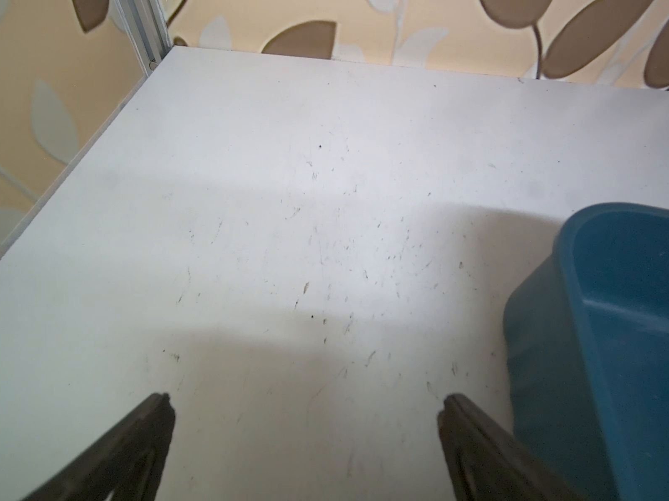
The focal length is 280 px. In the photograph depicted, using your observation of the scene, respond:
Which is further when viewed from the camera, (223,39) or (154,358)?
(223,39)

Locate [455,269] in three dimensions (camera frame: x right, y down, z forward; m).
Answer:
(0.081, 0.012, 0.200)

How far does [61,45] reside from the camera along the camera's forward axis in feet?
0.766

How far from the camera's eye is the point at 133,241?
7.28 inches

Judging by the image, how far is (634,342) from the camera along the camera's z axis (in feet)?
0.607

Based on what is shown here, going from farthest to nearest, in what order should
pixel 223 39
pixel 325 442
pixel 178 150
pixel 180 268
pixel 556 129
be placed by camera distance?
pixel 223 39 > pixel 556 129 > pixel 178 150 > pixel 180 268 > pixel 325 442

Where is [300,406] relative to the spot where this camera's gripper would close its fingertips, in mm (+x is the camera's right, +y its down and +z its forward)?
(-9, 26, 49)

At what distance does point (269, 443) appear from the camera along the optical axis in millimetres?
134

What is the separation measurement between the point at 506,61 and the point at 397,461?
443mm

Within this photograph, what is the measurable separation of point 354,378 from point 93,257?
0.186 m

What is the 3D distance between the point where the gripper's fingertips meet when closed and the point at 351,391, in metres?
0.062

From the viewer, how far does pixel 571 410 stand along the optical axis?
110 millimetres

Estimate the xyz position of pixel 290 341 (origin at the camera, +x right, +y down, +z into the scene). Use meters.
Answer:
(-0.027, 0.050, 0.161)

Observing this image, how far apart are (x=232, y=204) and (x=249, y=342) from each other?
10.4cm

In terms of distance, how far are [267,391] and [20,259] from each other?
0.622ft

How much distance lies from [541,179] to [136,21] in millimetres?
466

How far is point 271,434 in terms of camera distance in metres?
0.136

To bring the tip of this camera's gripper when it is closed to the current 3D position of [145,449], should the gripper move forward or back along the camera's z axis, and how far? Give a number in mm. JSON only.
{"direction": "back", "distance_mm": 20}

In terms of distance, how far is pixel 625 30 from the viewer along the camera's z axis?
0.357 m

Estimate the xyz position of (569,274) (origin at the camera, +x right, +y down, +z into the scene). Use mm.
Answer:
(94, 9, 124)

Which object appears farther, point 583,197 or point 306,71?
point 306,71

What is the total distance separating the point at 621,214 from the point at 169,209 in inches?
10.69

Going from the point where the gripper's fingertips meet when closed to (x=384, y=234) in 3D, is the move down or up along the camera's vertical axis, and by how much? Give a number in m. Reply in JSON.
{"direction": "up", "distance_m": 0.061}

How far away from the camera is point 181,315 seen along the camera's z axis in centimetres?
16.1

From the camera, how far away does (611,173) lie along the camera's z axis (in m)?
0.274

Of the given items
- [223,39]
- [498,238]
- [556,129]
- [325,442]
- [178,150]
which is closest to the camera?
[325,442]
